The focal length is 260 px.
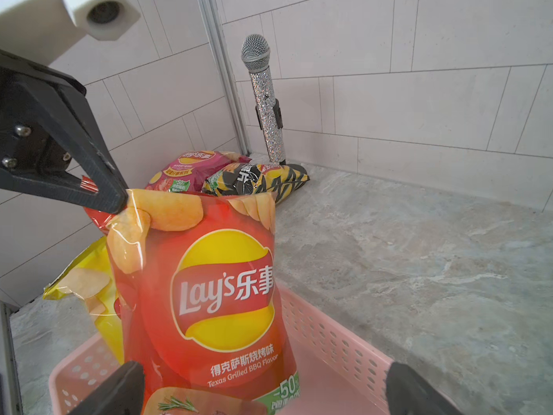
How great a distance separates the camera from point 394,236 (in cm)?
46.0

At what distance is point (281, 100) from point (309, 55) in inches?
5.40

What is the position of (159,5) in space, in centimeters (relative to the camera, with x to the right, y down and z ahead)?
(-27.5, -43.6, 62.5)

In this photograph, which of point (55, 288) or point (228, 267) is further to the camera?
point (55, 288)

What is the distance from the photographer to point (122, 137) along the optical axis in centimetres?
63.0

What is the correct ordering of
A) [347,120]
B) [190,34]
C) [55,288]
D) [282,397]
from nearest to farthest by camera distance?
1. [282,397]
2. [55,288]
3. [347,120]
4. [190,34]

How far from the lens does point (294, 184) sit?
597 mm

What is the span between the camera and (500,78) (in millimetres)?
417

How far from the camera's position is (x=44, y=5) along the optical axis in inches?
5.73

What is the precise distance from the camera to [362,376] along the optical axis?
26.4 cm

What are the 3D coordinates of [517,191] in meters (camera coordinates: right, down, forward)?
(0.409, -0.024, 0.468)

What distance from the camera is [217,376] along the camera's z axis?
0.515ft

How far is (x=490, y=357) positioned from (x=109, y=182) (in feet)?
1.299

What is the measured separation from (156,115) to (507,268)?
75.4cm

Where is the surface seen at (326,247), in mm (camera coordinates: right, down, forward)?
(88, 69, 475)

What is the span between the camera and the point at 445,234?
1.443ft

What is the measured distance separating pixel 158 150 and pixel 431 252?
655 mm

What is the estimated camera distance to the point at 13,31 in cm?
14.3

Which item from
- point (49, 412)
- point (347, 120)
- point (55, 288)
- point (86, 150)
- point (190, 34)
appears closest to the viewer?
point (86, 150)

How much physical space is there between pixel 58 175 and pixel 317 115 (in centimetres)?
57.0

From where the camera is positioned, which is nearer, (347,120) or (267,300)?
(267,300)

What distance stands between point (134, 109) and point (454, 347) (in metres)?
0.741

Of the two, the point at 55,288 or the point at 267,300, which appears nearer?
the point at 267,300
